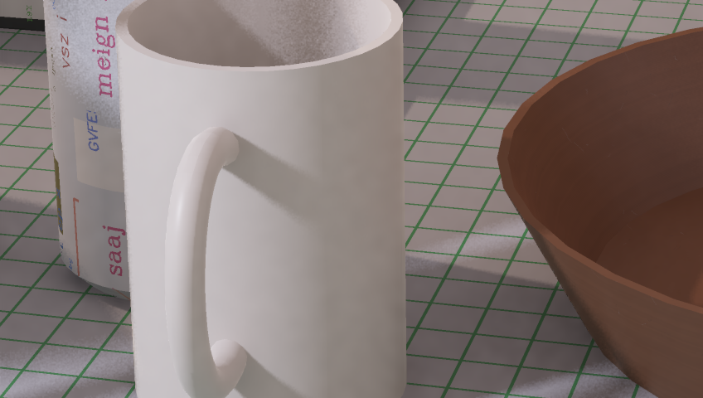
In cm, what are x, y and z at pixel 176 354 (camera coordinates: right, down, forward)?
(-4.2, 3.8, 67.1)

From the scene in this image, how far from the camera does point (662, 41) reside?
0.858m

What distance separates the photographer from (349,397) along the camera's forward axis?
720mm

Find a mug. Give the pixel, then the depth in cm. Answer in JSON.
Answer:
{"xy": [264, 196], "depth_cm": 68.9}

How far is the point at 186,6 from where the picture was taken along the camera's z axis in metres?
0.737

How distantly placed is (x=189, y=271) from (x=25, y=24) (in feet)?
1.188

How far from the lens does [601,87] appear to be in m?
0.840

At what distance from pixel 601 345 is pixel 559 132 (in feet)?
0.286

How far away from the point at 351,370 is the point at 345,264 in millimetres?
31

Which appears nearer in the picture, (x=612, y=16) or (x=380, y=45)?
(x=380, y=45)

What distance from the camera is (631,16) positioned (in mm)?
1009

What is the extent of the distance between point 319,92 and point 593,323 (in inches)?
4.48

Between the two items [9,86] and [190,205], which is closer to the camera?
[190,205]

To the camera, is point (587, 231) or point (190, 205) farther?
point (587, 231)

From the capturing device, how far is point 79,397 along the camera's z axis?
74.5 cm

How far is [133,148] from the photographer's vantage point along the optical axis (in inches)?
27.77

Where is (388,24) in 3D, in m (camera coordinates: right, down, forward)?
(0.010, -0.045, 0.717)

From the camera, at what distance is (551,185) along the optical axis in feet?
2.630
